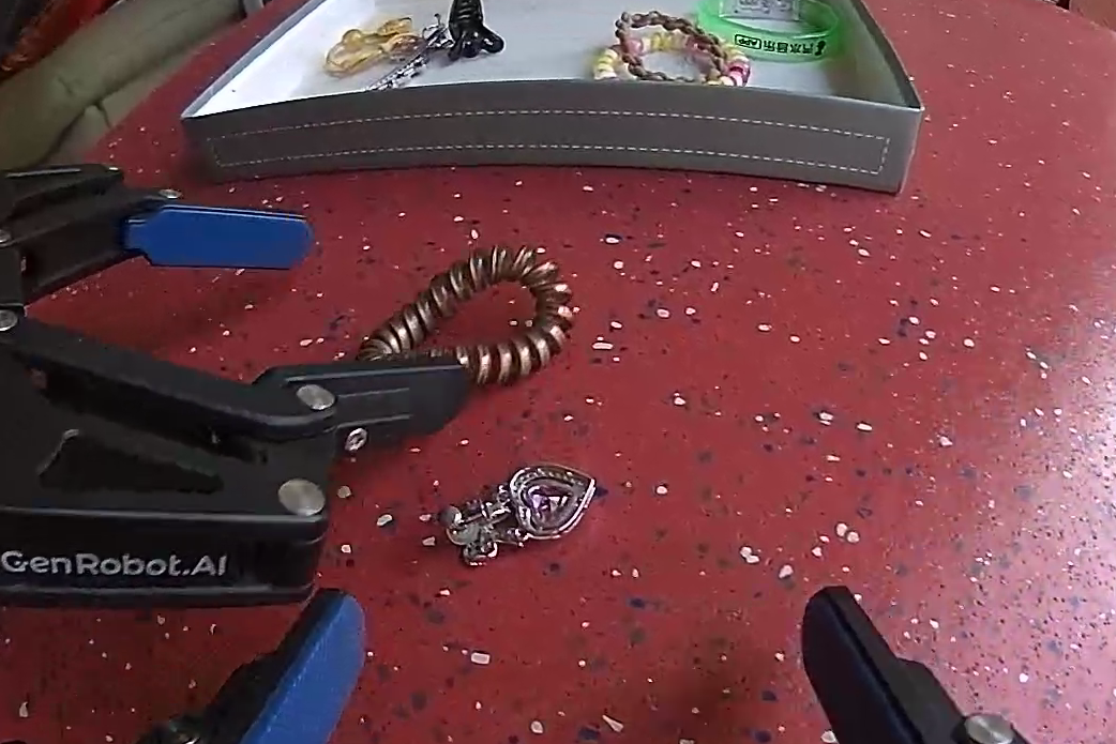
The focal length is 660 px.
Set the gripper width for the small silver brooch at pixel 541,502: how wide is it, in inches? 0.6
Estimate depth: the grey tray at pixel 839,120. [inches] 7.6
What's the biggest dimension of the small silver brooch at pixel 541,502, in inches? 1.4
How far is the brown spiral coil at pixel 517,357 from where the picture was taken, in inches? 6.5
